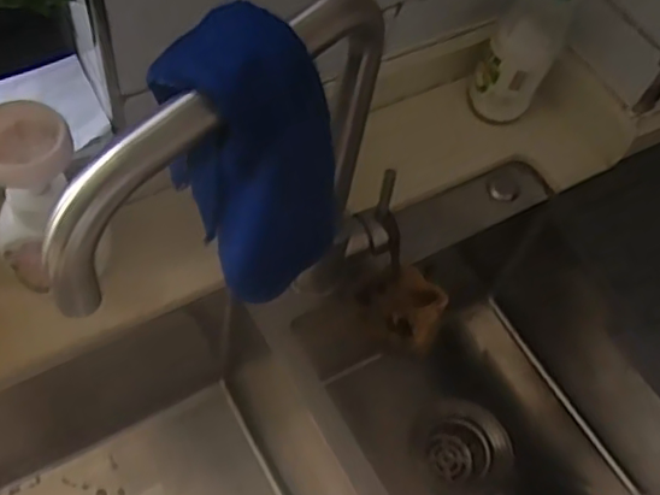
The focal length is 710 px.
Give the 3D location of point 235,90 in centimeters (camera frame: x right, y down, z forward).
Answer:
(-4.0, -6.6, 30.2)

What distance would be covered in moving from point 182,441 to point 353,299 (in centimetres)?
28.0

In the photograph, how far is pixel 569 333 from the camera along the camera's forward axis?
78.5 cm

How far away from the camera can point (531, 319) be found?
0.829m

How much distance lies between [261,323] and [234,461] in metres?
0.209

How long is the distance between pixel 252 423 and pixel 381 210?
29.5cm

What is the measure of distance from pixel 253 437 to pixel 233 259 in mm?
407

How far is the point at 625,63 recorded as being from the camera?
0.702 metres

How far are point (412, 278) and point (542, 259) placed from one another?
0.211 metres

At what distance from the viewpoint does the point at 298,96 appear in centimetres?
31.6

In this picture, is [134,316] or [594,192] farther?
[594,192]

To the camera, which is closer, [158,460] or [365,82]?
[365,82]

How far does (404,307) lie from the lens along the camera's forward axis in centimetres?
62.0

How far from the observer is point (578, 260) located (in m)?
0.711

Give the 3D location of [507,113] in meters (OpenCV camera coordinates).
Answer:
(0.173, -0.131, 0.725)

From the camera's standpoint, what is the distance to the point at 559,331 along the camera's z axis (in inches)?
31.34

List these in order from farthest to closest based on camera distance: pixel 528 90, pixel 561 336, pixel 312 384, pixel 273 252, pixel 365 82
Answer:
pixel 561 336, pixel 528 90, pixel 312 384, pixel 365 82, pixel 273 252

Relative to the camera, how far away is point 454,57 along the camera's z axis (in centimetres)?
74.2

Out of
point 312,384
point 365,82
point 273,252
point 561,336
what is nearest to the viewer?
point 273,252

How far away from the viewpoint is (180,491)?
28.63 inches

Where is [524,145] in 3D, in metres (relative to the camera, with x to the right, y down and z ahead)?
(0.196, -0.104, 0.750)

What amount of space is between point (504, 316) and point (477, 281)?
52 millimetres

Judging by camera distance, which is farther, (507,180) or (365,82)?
(507,180)
